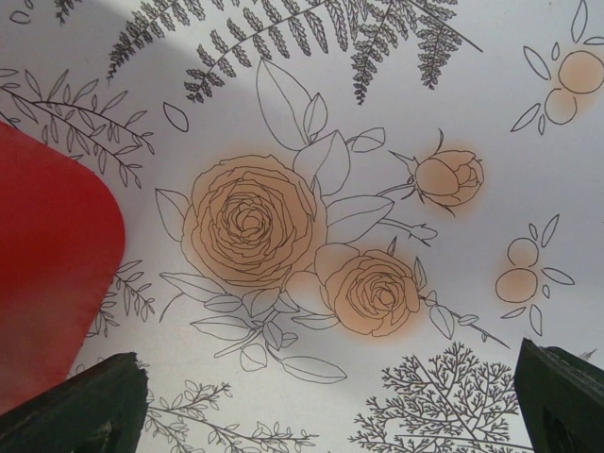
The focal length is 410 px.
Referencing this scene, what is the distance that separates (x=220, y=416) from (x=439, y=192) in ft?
0.320

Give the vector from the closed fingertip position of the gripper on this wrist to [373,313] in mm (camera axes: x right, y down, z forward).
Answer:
(13, -8, 26)

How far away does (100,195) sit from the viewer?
0.112 metres

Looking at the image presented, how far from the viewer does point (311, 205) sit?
116 millimetres

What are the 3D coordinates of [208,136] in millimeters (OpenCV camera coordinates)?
(-26, -25, 114)

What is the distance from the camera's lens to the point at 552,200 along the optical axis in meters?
0.111

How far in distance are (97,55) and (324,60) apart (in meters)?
0.060

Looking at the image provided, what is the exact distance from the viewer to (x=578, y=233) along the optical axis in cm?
11.2

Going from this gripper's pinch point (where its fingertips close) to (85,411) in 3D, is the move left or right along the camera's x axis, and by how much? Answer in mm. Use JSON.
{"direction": "left", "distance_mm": 49}

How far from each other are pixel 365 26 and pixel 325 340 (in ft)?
0.294

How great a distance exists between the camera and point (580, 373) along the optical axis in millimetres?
74

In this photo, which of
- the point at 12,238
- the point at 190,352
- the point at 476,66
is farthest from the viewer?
the point at 190,352

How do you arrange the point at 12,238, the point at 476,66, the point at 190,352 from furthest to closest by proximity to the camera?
the point at 190,352
the point at 476,66
the point at 12,238

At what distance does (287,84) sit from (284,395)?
0.306 feet

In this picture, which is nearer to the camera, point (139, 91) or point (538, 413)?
point (538, 413)

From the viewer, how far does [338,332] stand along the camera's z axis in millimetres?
122

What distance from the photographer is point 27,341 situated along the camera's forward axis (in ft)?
0.290

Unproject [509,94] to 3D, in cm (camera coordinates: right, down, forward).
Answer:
(5.7, -3.6, 10.6)

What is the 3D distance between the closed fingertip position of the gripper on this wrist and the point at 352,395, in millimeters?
37

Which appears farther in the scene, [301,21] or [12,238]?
[301,21]

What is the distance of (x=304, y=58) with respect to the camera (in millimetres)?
108

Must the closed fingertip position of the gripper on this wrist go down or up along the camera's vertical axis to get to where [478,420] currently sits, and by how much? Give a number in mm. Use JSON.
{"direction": "down", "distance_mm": 28}

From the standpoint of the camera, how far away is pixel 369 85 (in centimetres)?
10.8

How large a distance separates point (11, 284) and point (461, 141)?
107 millimetres

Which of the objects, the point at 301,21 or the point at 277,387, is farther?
the point at 277,387

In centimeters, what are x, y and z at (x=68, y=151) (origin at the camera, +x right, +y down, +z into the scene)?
(-6.5, -2.1, 11.7)
